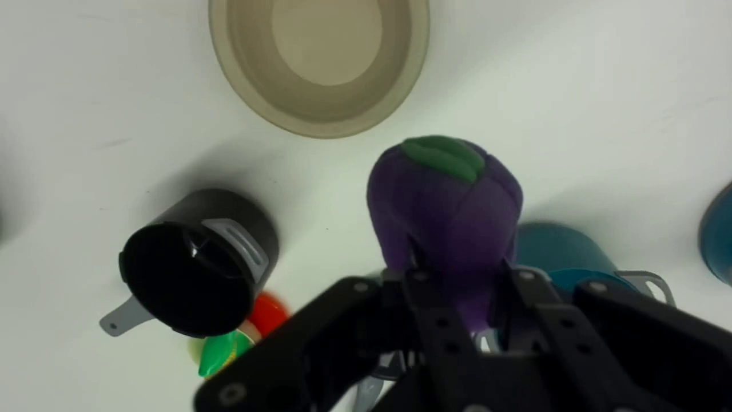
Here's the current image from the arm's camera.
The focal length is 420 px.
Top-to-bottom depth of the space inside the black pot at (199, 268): 0.075 meters
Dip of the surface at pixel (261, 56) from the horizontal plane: 54 degrees
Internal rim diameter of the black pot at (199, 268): 0.106 meters
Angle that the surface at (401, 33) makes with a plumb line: 27 degrees
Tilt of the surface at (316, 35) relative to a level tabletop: 0 degrees
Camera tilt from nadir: 26 degrees
